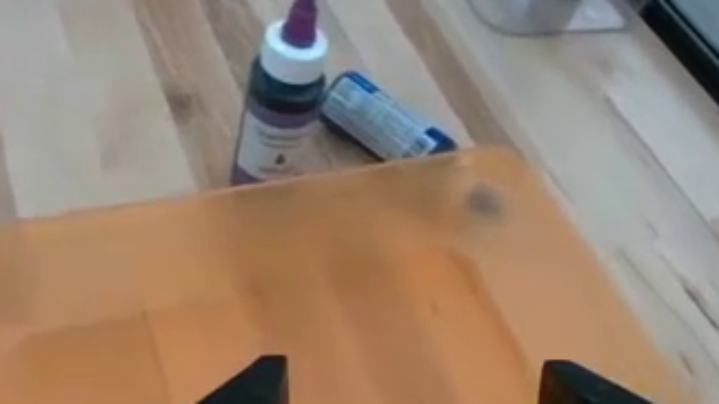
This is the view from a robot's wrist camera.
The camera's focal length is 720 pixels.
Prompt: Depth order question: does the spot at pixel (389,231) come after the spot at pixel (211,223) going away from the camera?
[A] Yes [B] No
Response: A

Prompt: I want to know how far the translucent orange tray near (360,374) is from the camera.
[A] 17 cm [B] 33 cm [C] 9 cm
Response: B

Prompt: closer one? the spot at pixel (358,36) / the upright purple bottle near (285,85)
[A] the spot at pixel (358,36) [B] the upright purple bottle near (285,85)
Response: B

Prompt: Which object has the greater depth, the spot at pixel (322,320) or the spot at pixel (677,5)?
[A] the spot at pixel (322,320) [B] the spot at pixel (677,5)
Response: B

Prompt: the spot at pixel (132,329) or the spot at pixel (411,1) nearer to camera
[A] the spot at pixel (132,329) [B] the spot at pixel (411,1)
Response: A

